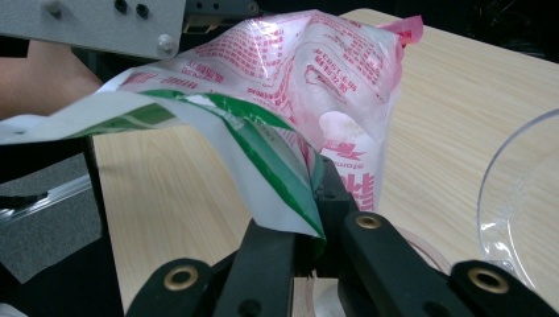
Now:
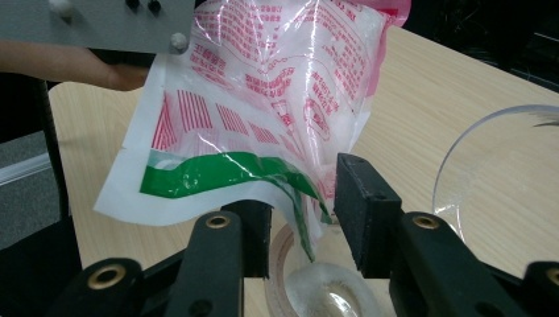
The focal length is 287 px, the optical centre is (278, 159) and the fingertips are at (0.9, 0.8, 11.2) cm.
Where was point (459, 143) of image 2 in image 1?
[507, 147]
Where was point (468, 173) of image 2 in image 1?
[520, 180]
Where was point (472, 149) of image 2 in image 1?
[524, 154]
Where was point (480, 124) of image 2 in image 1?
[531, 126]
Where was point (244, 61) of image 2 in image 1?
[247, 78]
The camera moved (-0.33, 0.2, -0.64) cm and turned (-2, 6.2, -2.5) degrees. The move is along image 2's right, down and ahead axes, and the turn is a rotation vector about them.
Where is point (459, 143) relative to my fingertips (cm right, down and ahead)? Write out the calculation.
In image 1: (507, 147)
Lens distortion: small
Without the rotation = (507, 147) rotated by (2, -6.2, 2.5) degrees = (461, 147)
Parallax in y = 147 - 143 = 4 px, too small to triangulate
Estimated depth ≈ 12.8 cm
Right of the camera = (x - centre x) × depth / focal length = (459 - 278) × 12.8 / 287 = 8.1 cm
Down from the camera = (y - centre y) × depth / focal length = (143 - 159) × 12.8 / 287 = -0.7 cm
Offset = (right, down, depth) - fingertips = (8.1, -0.7, 12.8) - (0.9, 0.8, 11.2) = (7.2, -1.5, 1.6) cm
Would closing now pinch that exact spot? no
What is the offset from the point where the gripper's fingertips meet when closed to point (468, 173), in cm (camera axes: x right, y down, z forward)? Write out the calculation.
In image 1: (520, 180)
Lens distortion: small
Without the rotation = (520, 180) rotated by (2, -6.2, 2.5) degrees = (470, 178)
Parallax in y = 178 - 173 = 5 px, too small to triangulate
Estimated depth ≈ 13.5 cm
Right of the camera = (x - centre x) × depth / focal length = (468 - 278) × 13.5 / 287 = 8.9 cm
Down from the camera = (y - centre y) × depth / focal length = (173 - 159) × 13.5 / 287 = 0.7 cm
Offset = (right, down, depth) - fingertips = (8.9, 0.7, 13.5) - (0.9, 0.8, 11.2) = (8.0, -0.1, 2.3) cm
Would closing now pinch that exact spot? no
